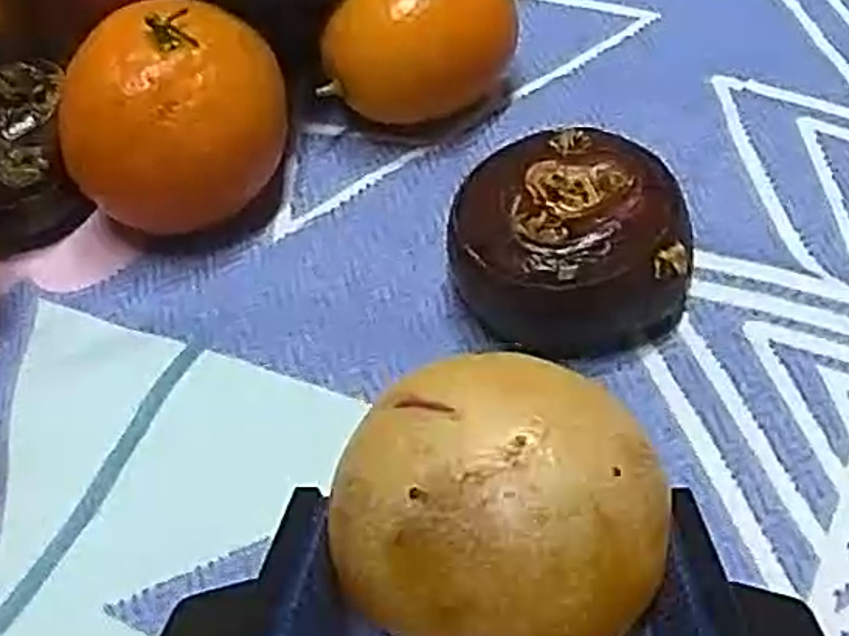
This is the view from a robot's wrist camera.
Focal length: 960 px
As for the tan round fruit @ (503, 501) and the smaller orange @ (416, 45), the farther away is the smaller orange.
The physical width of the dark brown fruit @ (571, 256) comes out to 1.5 inches.
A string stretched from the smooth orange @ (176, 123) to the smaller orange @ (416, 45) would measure 1.9 inches.
